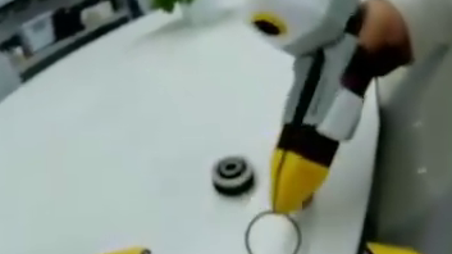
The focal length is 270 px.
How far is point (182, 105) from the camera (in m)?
0.426
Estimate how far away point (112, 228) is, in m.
0.240
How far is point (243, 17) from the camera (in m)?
0.872
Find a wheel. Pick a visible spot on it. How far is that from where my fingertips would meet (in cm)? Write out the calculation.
Where the fingertips would meet: at (258, 251), depth: about 11.6 cm
Wheel: at (234, 176), depth: about 25.7 cm
Forward = object depth - fingertip depth = 25.7 - 11.6 = 14.1 cm
Right of the fingertips: about -1.9 cm
Down from the fingertips: about -0.9 cm
Distance = sqrt(forward^2 + right^2 + down^2) = sqrt(14.1^2 + (-1.9)^2 + (-0.9)^2) = 14.3 cm
